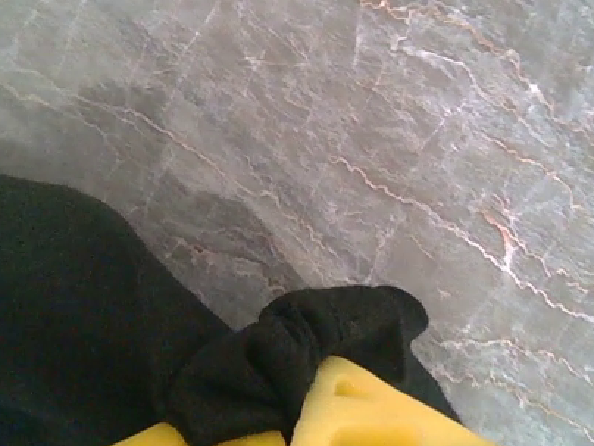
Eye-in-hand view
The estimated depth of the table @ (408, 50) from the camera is 171 mm.
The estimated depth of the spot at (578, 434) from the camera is 214 mm.
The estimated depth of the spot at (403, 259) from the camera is 181 mm.
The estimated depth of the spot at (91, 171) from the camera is 148 mm.
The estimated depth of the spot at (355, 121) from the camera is 169 mm.
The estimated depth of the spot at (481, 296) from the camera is 192 mm.
